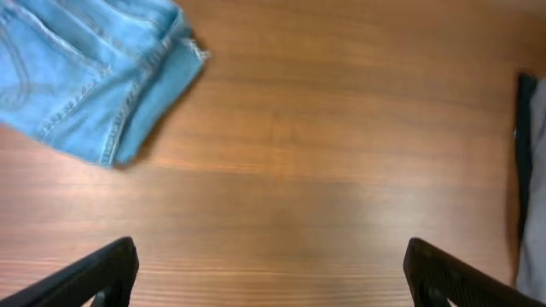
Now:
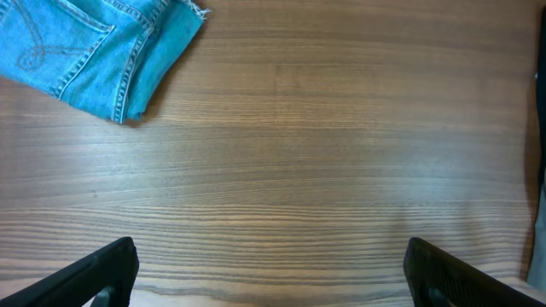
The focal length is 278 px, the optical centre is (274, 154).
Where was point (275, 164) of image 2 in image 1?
[267, 215]
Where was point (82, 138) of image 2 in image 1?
[64, 183]
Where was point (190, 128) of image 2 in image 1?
[182, 174]
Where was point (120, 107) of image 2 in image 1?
[110, 152]
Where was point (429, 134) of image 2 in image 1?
[419, 188]
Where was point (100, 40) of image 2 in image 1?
[93, 81]
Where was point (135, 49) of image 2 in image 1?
[130, 93]
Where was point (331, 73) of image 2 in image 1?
[328, 124]
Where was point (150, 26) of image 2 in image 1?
[149, 69]
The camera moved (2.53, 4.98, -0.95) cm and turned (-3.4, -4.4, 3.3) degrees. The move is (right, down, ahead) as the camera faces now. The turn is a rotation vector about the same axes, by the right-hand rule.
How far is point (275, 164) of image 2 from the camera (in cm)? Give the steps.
Match in image 1: (267, 215)
Lens distortion: small
Without the rotation = (267, 215) rotated by (3.4, 4.4, -3.3) degrees = (291, 198)
Shift in y = 198 - 164 = 34 px
Pixels from centre = 198 - 154 = 44 px
Depth = (focal length · move down - pixels from centre · move ahead) / shift = (278 · 4.98 - 44 · (-0.95)) / 34 = (1384.44 - (-41.8)) / 34 = 1426.24 / 34 = 41.9 cm
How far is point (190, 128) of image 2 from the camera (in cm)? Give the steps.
Match in image 1: (182, 174)
Lens distortion: small
Without the rotation = (182, 174) rotated by (3.4, 4.4, -3.3) degrees = (206, 162)
Shift in y = 162 - 128 = 34 px
Pixels from centre = 162 - 154 = 8 px
Depth = (focal length · move down - pixels from centre · move ahead) / shift = (278 · 4.98 - 8 · (-0.95)) / 34 = (1384.44 - (-7.6)) / 34 = 1392.04 / 34 = 40.9 cm
